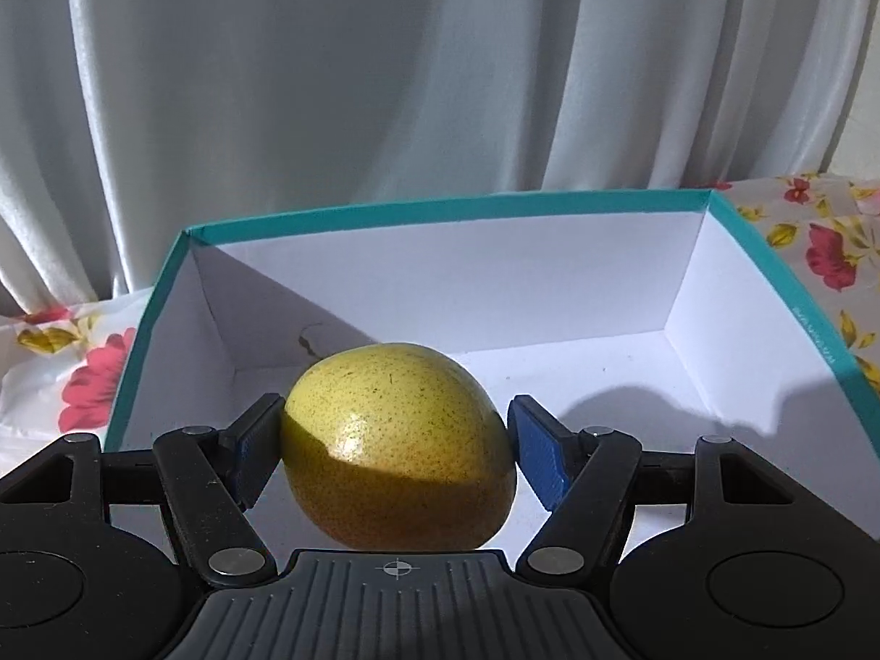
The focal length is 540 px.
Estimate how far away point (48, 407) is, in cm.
29.5
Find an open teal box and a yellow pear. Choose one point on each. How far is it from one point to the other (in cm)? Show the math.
Open teal box: at (829, 346), depth ~ 17.5 cm
Yellow pear: at (395, 440), depth ~ 11.3 cm
Offset across the image ~ 18.6 cm
Depth offset = 17.5 - 11.3 = 6.2 cm
Straight-line distance = sqrt(offset across the image**2 + depth offset**2) = sqrt(18.6**2 + 6.2**2) = 19.6 cm
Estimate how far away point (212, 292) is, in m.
0.28
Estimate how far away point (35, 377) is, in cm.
30.6
